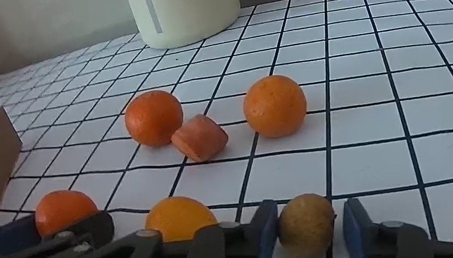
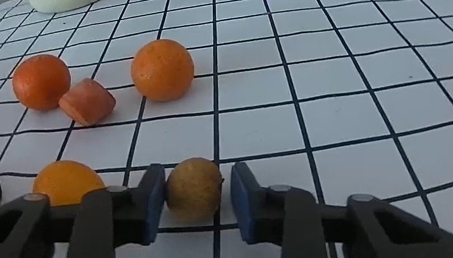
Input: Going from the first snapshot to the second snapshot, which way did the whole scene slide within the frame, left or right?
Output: left
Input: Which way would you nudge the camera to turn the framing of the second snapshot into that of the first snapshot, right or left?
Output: left
